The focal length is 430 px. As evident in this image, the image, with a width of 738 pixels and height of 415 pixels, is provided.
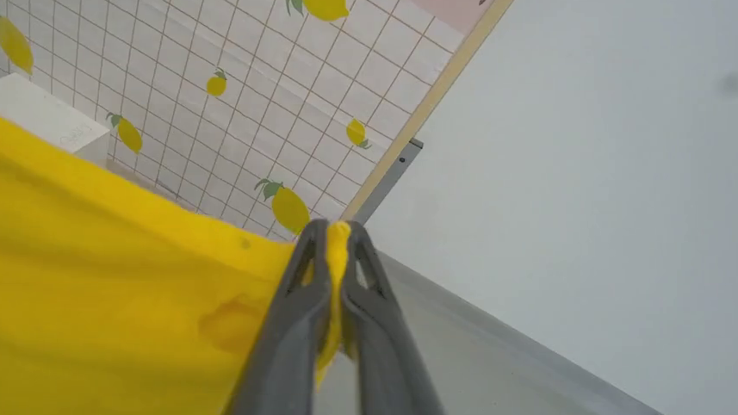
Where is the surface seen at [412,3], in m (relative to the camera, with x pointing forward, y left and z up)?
(0.535, -0.054, 0.256)

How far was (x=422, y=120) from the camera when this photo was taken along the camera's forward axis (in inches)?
24.57

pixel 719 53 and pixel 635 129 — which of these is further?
pixel 635 129

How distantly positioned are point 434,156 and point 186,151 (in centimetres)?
45.8

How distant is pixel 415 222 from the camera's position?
917 mm

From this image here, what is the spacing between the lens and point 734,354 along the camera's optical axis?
3.101 ft

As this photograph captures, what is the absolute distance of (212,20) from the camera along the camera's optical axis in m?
0.592

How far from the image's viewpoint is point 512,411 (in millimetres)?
1016

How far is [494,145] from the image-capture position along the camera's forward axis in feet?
2.544

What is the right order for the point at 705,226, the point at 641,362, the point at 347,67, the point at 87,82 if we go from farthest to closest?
the point at 641,362 → the point at 705,226 → the point at 87,82 → the point at 347,67

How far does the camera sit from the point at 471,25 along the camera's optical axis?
53.9cm

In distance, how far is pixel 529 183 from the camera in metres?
0.809

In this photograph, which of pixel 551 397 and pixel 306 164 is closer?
pixel 306 164

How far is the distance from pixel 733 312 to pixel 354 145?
31.80 inches

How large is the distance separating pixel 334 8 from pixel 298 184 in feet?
0.970

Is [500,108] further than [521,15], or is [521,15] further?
[500,108]

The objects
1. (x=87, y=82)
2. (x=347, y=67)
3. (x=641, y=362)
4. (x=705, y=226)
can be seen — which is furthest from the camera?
(x=641, y=362)

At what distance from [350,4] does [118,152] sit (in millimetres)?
545

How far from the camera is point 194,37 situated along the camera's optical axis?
61.3cm

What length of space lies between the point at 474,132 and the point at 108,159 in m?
0.690

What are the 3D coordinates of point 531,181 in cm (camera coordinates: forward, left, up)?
(80.4, -29.1, 4.8)

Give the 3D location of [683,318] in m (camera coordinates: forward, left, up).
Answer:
(0.917, -0.622, -0.219)

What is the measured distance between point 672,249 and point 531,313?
30.0 centimetres
